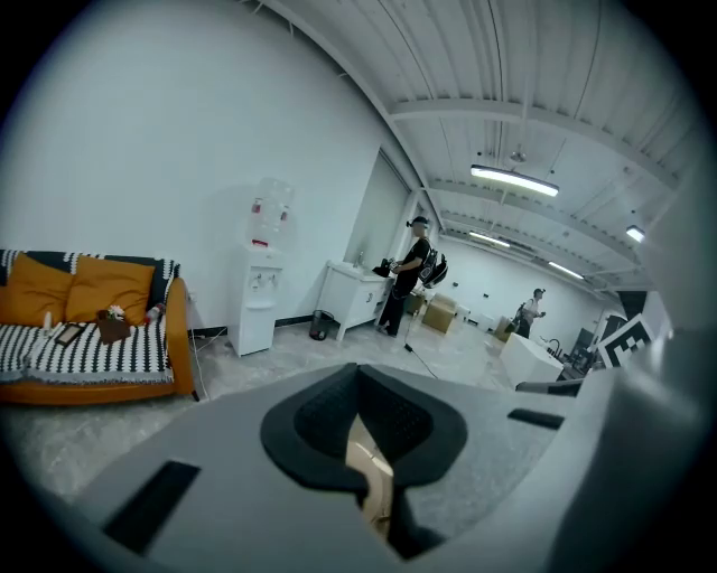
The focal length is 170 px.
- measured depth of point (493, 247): 173.9 inches
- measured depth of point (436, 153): 86.5 inches
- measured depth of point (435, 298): 150.5 inches
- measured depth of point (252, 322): 44.5 inches
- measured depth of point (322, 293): 79.5 inches
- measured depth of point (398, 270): 84.6 inches
